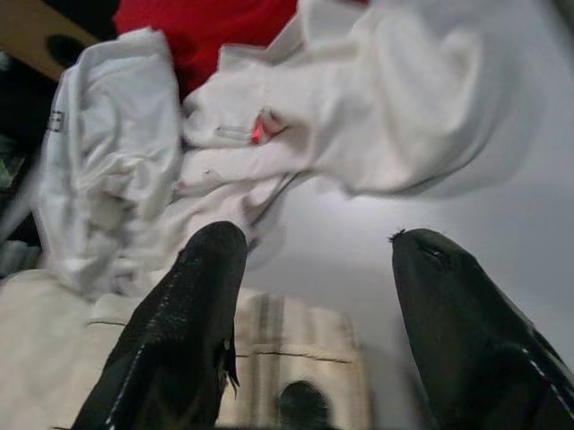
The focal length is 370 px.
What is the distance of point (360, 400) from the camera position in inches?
4.29

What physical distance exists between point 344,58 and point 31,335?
0.247 meters

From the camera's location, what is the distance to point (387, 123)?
17.1 cm

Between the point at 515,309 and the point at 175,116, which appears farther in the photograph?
the point at 175,116

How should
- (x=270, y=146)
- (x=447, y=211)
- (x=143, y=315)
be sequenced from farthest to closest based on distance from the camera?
(x=270, y=146)
(x=447, y=211)
(x=143, y=315)

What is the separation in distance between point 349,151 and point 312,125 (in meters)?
0.024

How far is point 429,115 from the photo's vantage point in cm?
15.5

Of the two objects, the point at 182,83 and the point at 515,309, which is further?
the point at 182,83

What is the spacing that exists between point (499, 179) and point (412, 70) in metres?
0.064

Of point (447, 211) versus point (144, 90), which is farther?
point (144, 90)

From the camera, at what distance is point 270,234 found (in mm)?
231

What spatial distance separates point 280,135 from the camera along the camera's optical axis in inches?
9.06

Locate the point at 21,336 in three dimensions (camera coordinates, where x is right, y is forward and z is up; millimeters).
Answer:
(-160, 219, -73)

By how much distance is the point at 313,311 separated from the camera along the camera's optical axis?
127 millimetres

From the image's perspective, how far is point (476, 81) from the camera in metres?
0.152

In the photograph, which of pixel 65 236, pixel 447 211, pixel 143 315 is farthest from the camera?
pixel 65 236

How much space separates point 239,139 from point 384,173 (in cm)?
12.2

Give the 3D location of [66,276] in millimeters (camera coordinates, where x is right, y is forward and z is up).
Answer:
(-193, 318, -53)

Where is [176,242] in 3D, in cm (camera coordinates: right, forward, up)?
(-8.5, 27.7, -2.1)

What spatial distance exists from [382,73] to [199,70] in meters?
0.192

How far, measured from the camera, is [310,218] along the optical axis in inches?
8.34

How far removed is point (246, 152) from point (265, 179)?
0.027 m

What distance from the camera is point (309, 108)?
19.7 centimetres
